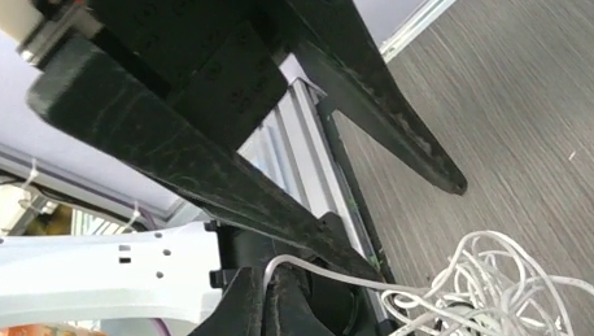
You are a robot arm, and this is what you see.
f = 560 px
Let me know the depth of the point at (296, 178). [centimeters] 62.7cm
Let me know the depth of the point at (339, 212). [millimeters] 557mm
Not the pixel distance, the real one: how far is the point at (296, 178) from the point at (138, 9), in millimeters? 485mm
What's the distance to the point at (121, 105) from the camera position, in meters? 0.141m
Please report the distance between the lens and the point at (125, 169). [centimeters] 73.3cm
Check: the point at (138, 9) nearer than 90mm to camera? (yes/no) No
